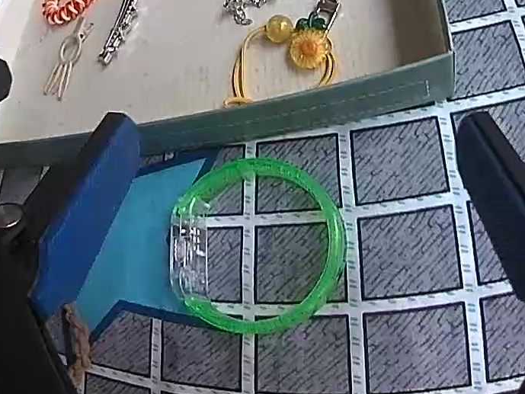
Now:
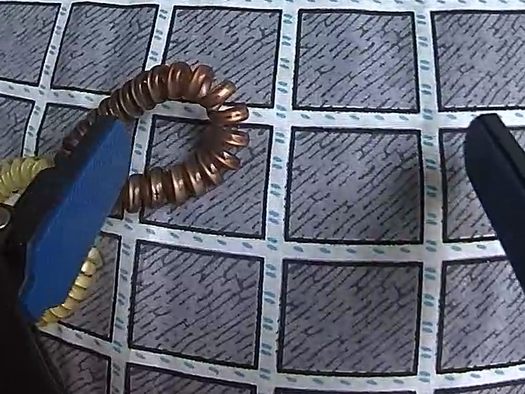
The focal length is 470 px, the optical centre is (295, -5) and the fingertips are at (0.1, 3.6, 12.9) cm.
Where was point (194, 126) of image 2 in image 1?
out of view
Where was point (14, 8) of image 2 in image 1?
[108, 383]
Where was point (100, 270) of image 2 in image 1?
out of view
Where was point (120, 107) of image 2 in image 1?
out of view
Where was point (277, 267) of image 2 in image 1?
out of view
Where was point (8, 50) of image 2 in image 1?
out of view
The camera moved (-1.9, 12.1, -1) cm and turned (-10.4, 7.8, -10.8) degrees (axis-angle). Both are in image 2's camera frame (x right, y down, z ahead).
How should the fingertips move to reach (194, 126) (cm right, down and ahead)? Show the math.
Match in image 1: out of view, so can't triangulate
Estimated depth ≈ 13.7 cm
Right of the camera ≈ -3.1 cm
Down from the camera ≈ 4.0 cm
From the fingertips = (right, down, depth) − fingertips = (-3.1, 4.0, 13.7) − (0.1, 3.6, 12.9) = (-3.2, 0.4, 0.8) cm
Is that point where the fingertips would close? maybe
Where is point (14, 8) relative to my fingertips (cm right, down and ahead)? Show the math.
Match in image 1: (108, 383)
Lens distortion: too large to triangulate
Estimated depth ≈ 16.6 cm
Right of the camera ≈ -11.4 cm
Down from the camera ≈ 0.5 cm
From the fingertips = (right, down, depth) − fingertips = (-11.4, 0.5, 16.6) − (0.1, 3.6, 12.9) = (-11.5, -3.1, 3.7) cm
Is that point where the fingertips would close? no
